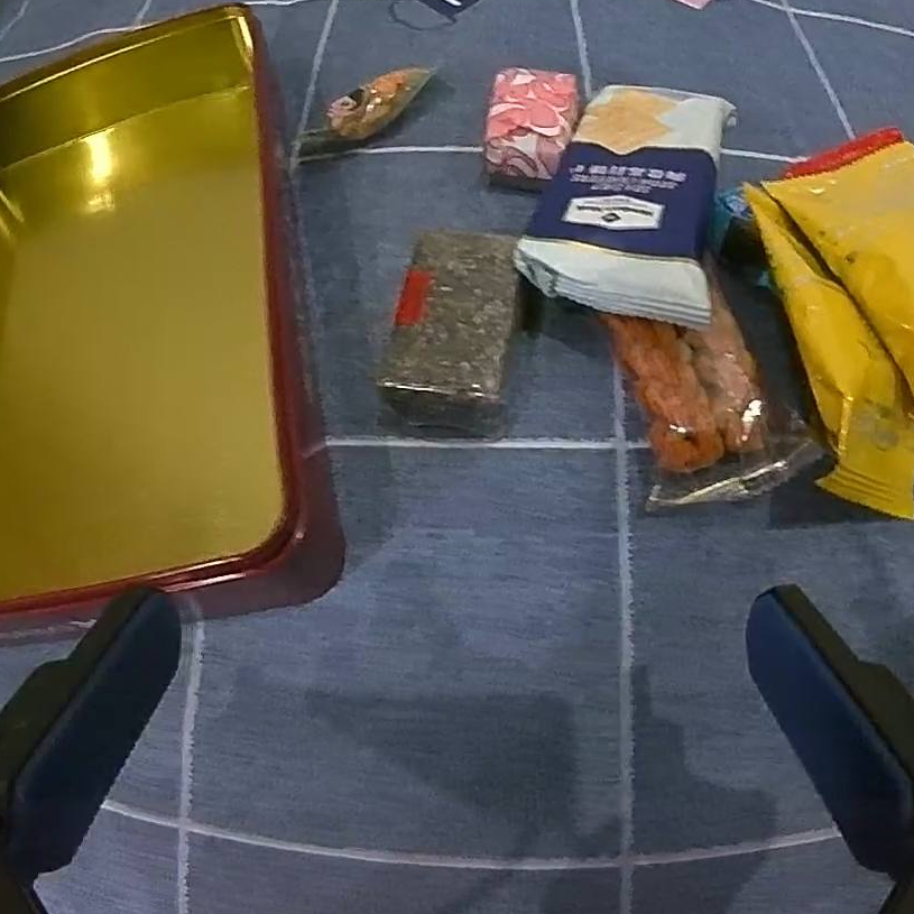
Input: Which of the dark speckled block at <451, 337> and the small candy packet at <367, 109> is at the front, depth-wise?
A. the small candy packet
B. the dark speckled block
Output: B.
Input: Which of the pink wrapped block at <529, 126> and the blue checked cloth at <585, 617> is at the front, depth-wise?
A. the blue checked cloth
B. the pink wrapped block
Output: A.
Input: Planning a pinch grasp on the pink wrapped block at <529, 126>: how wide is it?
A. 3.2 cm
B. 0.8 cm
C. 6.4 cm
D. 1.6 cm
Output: A.
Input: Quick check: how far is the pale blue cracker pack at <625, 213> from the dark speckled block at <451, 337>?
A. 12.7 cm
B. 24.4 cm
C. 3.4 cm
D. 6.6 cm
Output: D.
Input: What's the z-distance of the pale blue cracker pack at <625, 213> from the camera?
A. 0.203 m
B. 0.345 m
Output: A.
